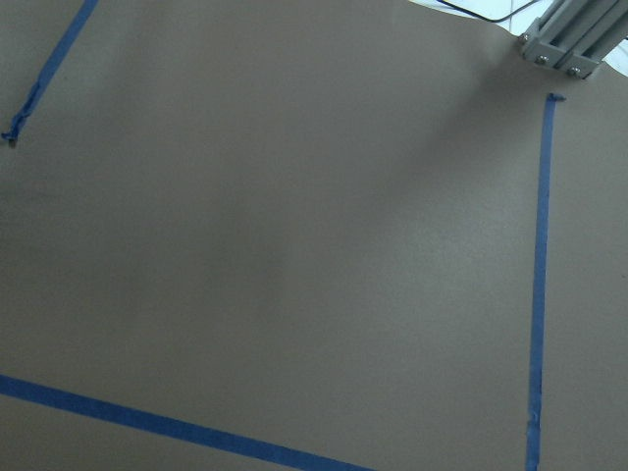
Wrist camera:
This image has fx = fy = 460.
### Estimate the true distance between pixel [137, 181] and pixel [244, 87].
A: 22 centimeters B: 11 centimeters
B

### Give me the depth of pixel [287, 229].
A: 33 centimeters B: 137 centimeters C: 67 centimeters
A

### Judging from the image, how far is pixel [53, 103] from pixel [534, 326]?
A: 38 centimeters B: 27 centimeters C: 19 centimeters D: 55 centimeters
A

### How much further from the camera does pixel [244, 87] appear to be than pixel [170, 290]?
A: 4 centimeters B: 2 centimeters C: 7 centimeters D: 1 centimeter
C

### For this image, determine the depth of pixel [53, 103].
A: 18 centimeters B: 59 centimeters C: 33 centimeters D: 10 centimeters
C

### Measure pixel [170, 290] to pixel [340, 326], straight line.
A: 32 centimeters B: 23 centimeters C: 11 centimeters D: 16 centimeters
C

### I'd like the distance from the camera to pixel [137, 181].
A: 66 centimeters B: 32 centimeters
B

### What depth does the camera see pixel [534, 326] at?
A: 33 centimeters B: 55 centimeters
A

